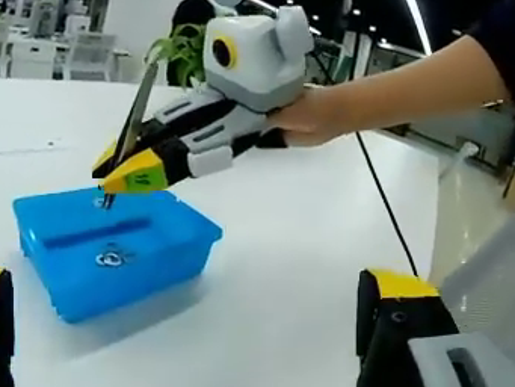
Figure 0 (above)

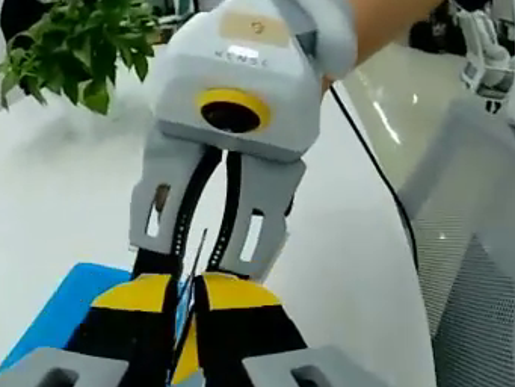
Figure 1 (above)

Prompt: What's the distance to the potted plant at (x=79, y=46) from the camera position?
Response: Approximately 18.4 inches

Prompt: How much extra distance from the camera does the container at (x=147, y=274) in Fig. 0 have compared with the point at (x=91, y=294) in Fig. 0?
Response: Approximately 1.7 inches

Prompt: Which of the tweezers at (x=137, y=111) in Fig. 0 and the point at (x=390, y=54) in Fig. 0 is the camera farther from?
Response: The point at (x=390, y=54) in Fig. 0

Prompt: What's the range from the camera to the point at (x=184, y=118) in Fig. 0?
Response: Approximately 9.9 inches

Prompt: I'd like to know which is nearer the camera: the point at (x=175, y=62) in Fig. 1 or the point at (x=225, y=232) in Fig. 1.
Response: The point at (x=175, y=62) in Fig. 1

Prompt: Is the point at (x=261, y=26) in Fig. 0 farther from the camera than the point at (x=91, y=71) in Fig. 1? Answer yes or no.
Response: No

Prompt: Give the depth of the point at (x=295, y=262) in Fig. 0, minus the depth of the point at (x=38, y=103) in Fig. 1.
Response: -19.8 inches

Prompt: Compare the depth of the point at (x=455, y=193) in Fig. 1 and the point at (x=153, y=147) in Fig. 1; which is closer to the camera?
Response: The point at (x=153, y=147) in Fig. 1

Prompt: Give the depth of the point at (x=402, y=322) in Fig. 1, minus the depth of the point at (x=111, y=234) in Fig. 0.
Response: -1.7 inches

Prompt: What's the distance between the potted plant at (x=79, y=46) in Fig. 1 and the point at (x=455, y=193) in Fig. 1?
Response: Approximately 25.3 inches

